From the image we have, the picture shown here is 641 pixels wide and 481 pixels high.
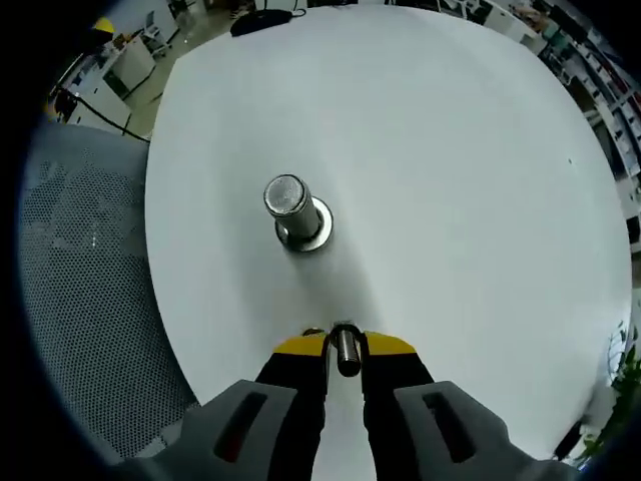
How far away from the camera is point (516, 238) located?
0.146 metres

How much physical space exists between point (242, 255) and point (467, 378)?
0.679ft

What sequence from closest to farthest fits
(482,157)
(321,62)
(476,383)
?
(476,383) → (482,157) → (321,62)

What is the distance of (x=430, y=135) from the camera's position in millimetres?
161

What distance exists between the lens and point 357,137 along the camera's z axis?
159 millimetres

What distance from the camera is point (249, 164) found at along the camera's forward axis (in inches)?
6.09

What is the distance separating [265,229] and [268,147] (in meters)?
0.070

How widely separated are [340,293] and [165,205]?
0.176 metres

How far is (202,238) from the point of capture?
0.473 ft

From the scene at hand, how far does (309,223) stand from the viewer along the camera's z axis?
10.5 cm

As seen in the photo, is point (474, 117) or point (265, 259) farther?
point (474, 117)

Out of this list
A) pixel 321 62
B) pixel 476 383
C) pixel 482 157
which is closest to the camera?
pixel 476 383

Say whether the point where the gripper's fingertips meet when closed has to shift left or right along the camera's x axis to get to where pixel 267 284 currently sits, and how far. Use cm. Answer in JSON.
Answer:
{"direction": "left", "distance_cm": 5.9}

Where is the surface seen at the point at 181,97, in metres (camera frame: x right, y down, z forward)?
(-0.209, -0.192, 0.177)

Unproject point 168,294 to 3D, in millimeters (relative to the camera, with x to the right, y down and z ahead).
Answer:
(-145, 46, 136)

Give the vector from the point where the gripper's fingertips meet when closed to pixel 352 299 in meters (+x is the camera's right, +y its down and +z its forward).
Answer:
(-0.001, -0.016, 0.010)

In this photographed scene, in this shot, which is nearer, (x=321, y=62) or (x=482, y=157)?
(x=482, y=157)

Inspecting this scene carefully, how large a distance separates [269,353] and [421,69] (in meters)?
0.329

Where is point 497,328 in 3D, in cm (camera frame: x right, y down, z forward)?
(13.8, 7.5, 13.3)

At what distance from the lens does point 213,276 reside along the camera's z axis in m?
0.139

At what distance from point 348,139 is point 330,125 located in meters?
0.022

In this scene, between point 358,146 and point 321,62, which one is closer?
point 358,146

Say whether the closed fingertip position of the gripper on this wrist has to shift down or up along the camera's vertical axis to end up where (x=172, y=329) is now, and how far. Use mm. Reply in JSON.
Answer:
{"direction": "down", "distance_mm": 21}

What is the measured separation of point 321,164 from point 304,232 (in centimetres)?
6.7

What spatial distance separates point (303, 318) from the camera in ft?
0.444

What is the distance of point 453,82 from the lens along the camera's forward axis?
0.587 feet

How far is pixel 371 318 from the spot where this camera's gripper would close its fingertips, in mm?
14
